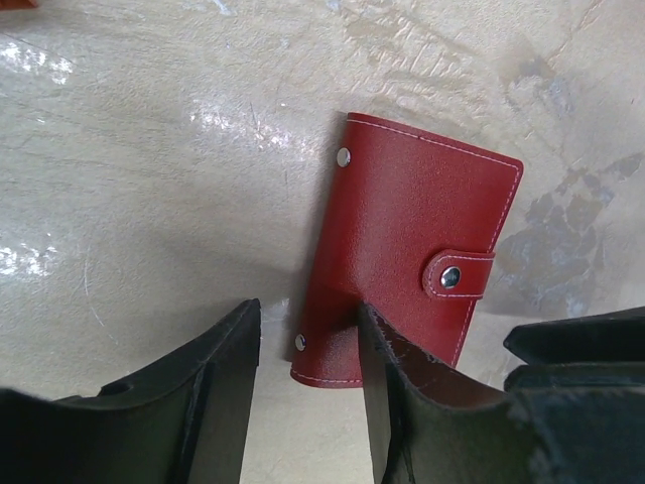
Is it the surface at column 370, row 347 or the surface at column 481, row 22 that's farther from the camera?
surface at column 481, row 22
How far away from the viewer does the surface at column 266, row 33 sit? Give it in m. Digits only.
0.125
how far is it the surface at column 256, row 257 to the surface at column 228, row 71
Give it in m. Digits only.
0.064
